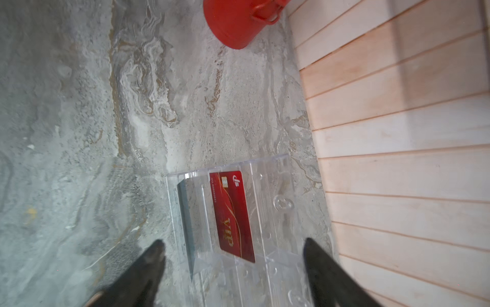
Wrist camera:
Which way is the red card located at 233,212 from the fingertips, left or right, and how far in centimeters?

0.3 cm to the left

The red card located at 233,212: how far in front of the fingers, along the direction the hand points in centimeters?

about 7.1 cm

